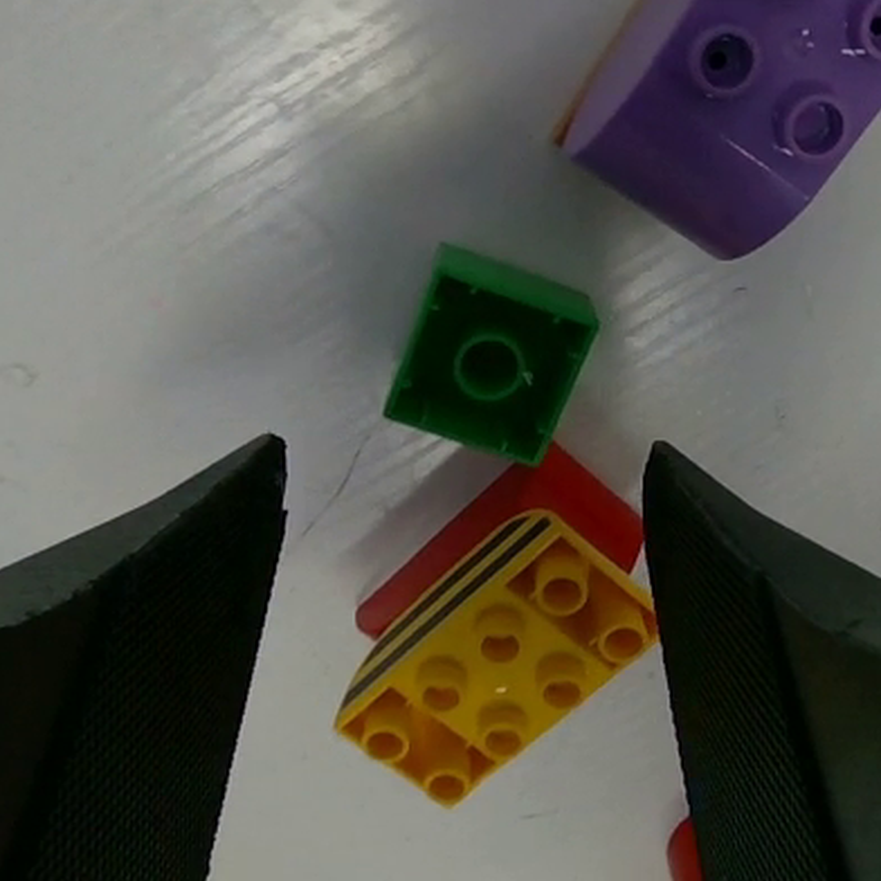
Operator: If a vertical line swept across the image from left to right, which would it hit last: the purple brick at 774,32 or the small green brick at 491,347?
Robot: the purple brick
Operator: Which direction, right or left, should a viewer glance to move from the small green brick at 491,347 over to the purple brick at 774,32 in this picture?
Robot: right
